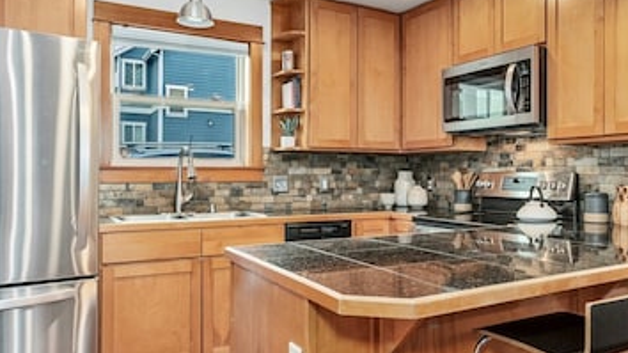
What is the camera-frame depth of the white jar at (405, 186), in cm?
428.1
